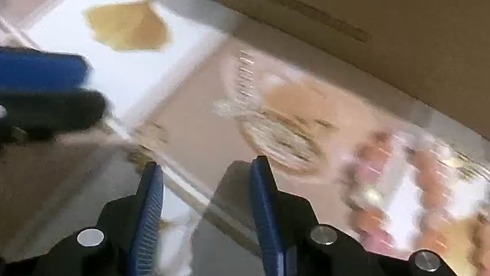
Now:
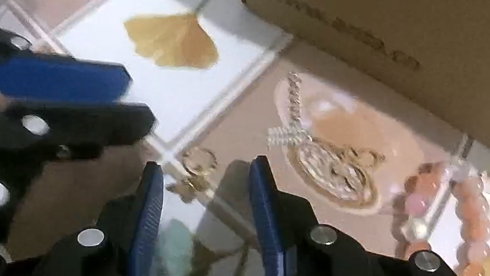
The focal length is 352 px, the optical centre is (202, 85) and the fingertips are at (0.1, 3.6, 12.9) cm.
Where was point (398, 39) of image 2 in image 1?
[347, 12]
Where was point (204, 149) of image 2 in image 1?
[156, 125]
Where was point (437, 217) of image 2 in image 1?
[392, 185]
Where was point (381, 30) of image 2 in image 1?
[329, 4]
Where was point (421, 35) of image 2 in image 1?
[370, 7]
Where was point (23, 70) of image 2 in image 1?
out of view
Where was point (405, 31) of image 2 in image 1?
[353, 4]
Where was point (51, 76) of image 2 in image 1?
[17, 67]
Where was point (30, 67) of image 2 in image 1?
out of view
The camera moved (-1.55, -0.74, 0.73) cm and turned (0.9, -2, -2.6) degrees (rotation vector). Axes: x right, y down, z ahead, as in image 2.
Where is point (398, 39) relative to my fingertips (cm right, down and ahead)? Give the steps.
Same point in image 1: (347, 12)
Lens distortion: too large to triangulate
Depth by eye ≈ 12.3 cm
Right of the camera ≈ 7.8 cm
Down from the camera ≈ -1.8 cm
Offset = (right, down, depth) - fingertips = (7.8, -1.8, 12.3) - (0.1, 3.6, 12.9) = (7.7, -5.4, -0.6) cm
Between the fingers? no
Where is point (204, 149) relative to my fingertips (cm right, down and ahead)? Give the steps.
Same point in image 1: (156, 125)
Lens distortion: small
Without the rotation = (156, 125) rotated by (-0.9, 2, 2.6) degrees = (166, 129)
Parallax in x = 166 - 204 = -38 px
Pixels from centre = 166 - 202 = -36 px
Depth = (focal length × move right - pixels from centre × move ahead) / parallax = (352 × (-1.55) - (-36) × 0.73) / (-38) = (-545.6 - (-26.28)) / (-38) = -519.32 / (-38) = 13.7 cm
Right of the camera = (x - centre x) × depth / focal length = (204 - 202) × 13.7 / 352 = 0.1 cm
Down from the camera = (y - centre y) × depth / focal length = (149 - 85) × 13.7 / 352 = 2.5 cm
Offset = (right, down, depth) - fingertips = (0.1, 2.5, 13.7) - (0.1, 3.6, 12.9) = (0.0, -1.1, 0.8) cm
Between the fingers? maybe
